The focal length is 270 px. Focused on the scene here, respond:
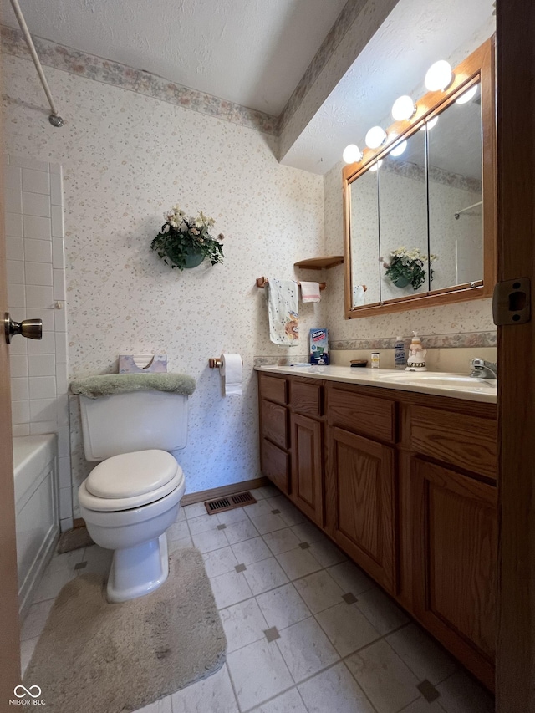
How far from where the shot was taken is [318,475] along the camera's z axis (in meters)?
1.25

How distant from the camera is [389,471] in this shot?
2.91 ft

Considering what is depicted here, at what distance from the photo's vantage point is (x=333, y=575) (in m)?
1.15

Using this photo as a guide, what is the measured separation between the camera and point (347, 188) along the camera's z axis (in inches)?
67.9

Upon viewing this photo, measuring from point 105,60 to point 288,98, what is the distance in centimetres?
104

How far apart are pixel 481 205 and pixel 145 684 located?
1954 millimetres

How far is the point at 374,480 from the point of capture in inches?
37.6

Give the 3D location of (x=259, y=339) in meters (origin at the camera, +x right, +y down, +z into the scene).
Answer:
(-0.05, -0.12, 1.89)

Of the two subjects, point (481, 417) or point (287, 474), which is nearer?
point (481, 417)

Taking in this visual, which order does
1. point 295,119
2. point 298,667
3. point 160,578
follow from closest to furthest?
point 298,667, point 160,578, point 295,119

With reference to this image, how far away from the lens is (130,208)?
5.07 ft

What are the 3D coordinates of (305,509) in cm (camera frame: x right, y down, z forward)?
(19, 77, 138)

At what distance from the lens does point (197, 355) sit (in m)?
1.71

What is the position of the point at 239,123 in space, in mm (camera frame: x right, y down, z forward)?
(-182, -1518, 1784)

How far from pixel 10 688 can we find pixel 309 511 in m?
1.09

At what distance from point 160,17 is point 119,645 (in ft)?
8.44

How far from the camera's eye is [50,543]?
1.29 m

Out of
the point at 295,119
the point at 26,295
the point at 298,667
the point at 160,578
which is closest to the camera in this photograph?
the point at 298,667

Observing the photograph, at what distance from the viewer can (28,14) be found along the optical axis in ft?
4.18

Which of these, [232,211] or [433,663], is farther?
[232,211]

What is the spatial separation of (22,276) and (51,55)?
114 cm

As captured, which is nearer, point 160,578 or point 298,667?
point 298,667

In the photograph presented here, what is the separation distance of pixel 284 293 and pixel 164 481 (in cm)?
132
